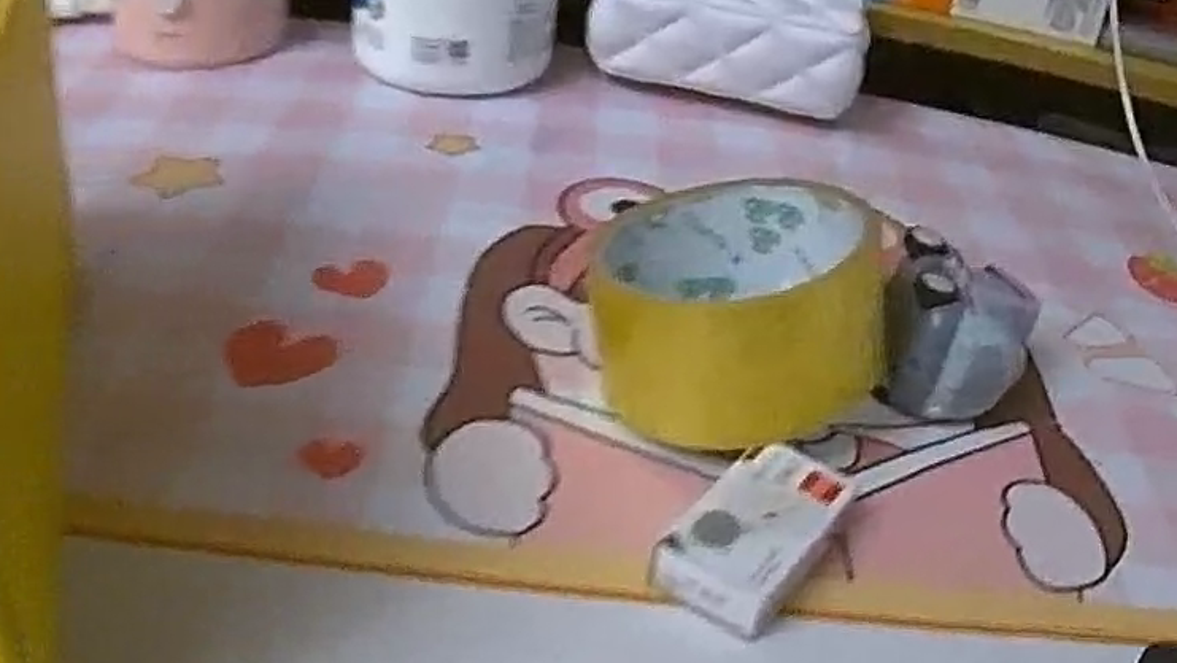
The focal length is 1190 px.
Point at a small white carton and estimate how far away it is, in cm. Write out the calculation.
Location: (753, 535)
Edges: (702, 497), (807, 577)
Size in the image = √((807 - 702)² + (577 - 497)²) = 132 px
Actual size ≈ 3.3 cm
Distance = focal length · actual size / size in the image = 1190 · 3.3 / 132 = 29.8 cm
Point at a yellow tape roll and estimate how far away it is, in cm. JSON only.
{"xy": [736, 315], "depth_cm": 29.8}
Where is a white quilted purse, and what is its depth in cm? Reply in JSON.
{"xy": [728, 27], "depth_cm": 49.0}
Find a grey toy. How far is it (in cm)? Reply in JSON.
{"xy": [960, 337], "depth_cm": 33.1}
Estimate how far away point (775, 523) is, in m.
0.29
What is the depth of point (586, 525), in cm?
30.8
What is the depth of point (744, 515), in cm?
29.3
